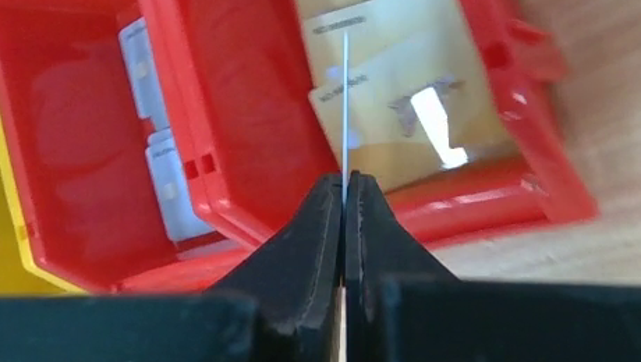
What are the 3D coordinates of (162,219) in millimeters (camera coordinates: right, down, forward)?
(-89, 21, 345)

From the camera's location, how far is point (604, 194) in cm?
22.1

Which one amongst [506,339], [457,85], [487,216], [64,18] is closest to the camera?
[506,339]

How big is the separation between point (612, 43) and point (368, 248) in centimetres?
16.3

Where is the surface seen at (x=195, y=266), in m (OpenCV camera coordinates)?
(-0.056, 0.038, 0.280)

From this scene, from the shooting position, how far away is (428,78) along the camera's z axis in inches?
9.36

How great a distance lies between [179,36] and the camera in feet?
0.721

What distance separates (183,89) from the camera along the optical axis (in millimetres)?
221

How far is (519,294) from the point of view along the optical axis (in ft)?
0.113

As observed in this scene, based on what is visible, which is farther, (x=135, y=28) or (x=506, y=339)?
(x=135, y=28)

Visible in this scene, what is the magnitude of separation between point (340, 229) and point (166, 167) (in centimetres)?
24.5

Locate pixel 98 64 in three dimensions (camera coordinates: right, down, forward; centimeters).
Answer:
(-12.4, -6.5, 33.3)

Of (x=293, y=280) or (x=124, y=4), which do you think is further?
(x=124, y=4)

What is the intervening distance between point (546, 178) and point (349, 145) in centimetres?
10.0

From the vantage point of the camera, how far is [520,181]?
195 millimetres

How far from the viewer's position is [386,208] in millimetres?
118

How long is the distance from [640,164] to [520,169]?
0.155 feet

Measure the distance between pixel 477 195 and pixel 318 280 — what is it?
0.432 feet

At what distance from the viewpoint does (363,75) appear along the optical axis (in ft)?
0.829

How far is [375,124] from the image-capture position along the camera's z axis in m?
0.254

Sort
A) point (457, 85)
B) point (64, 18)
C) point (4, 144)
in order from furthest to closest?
point (64, 18) → point (4, 144) → point (457, 85)

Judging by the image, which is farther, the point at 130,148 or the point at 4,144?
the point at 130,148

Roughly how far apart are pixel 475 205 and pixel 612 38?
8.1 cm
